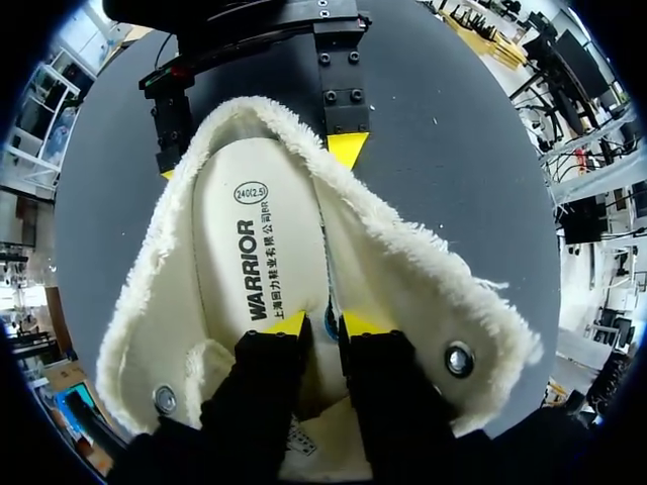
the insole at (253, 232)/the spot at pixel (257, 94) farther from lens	spot at pixel (257, 94)
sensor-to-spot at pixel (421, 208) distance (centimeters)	12
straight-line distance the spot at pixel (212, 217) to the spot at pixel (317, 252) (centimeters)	6
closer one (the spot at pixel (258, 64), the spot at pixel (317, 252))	spot at pixel (317, 252)
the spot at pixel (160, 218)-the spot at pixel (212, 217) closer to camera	spot at pixel (160, 218)
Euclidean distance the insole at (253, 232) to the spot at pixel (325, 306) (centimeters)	5
